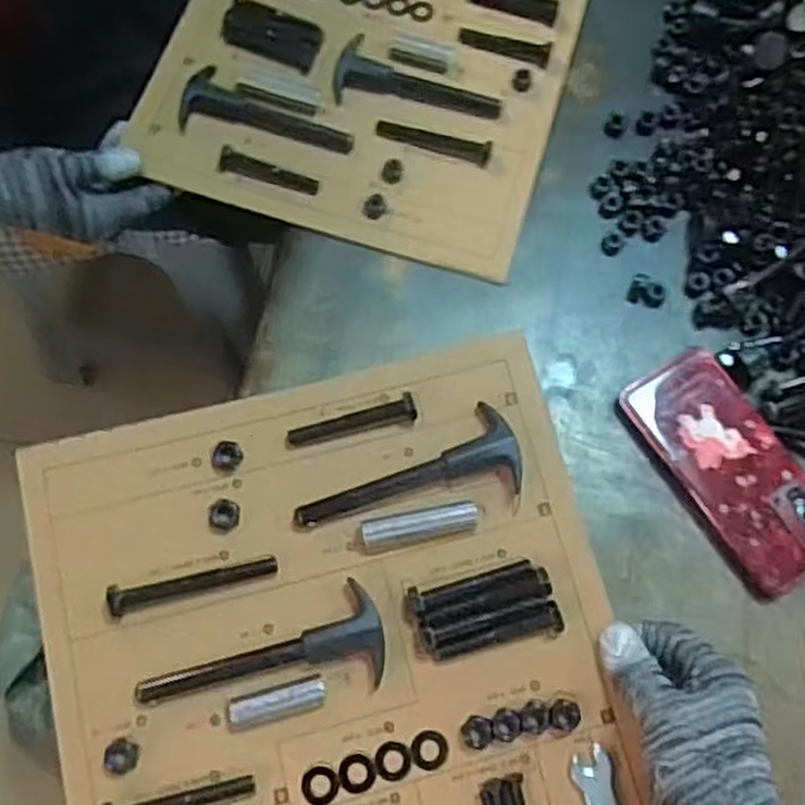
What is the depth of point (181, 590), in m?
0.470
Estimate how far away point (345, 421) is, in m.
0.501
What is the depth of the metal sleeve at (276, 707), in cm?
46.2
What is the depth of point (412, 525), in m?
0.485
